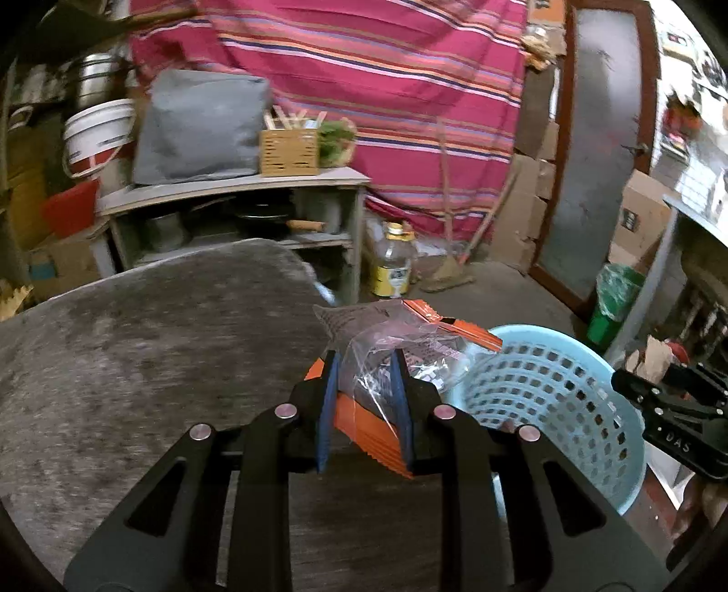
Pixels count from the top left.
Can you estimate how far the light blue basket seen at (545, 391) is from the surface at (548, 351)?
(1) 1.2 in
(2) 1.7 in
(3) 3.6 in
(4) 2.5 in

4

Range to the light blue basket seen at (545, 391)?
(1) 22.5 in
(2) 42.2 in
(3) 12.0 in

3

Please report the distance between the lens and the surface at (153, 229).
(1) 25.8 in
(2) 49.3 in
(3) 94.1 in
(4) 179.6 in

1

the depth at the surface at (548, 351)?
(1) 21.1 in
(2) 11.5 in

2

